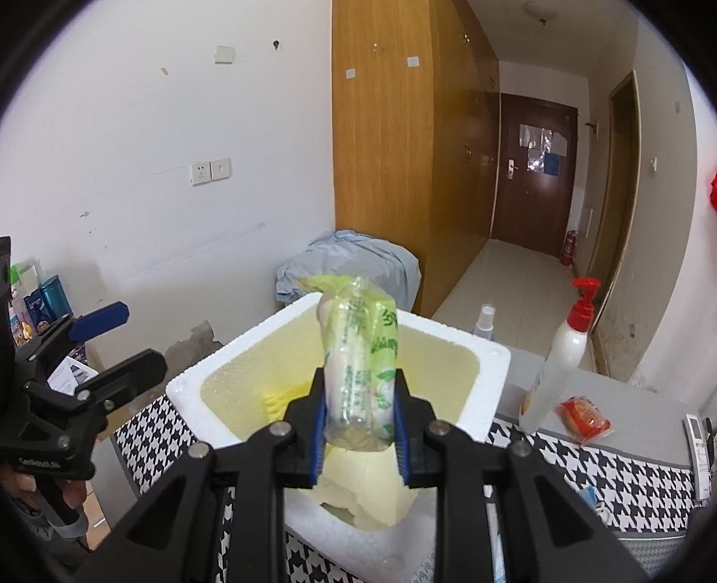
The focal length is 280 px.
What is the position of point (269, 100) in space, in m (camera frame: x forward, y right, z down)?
(0.936, -0.405, -0.922)

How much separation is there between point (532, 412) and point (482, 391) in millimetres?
185

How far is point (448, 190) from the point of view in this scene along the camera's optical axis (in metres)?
1.42

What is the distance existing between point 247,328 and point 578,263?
3.31 m

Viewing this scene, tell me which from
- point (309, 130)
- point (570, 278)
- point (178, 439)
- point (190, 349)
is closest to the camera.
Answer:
point (178, 439)

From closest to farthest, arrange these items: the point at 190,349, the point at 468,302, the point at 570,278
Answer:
the point at 190,349, the point at 468,302, the point at 570,278

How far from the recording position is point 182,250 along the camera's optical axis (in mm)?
890

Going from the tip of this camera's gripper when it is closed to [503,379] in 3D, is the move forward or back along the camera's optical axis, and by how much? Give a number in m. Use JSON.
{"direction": "forward", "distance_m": 0.027}

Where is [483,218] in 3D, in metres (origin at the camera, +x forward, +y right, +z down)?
(2.704, 1.375, -0.955)

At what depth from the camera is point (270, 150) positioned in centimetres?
106.3

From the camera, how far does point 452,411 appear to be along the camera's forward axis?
19.6 cm

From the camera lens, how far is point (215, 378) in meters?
0.16

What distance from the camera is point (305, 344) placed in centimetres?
23.5

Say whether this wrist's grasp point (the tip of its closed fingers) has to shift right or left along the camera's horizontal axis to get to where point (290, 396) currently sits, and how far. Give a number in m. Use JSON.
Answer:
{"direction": "left", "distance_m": 0.056}

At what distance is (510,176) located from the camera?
9.395 feet

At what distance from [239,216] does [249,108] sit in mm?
492

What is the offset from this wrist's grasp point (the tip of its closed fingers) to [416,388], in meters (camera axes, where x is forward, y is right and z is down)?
(0.097, 0.049, 0.035)

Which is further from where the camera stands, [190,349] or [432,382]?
[190,349]

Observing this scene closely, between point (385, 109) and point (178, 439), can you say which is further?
point (385, 109)

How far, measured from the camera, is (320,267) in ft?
4.24

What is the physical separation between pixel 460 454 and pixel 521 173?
3.79 metres

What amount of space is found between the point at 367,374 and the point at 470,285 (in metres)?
2.36

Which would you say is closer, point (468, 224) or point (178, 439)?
point (178, 439)

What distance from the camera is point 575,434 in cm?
24.9

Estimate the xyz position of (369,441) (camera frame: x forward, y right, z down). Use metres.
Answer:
(0.090, 0.004, 0.049)

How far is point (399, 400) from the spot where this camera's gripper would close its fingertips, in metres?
0.04

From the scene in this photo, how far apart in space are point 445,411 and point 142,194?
3.478ft
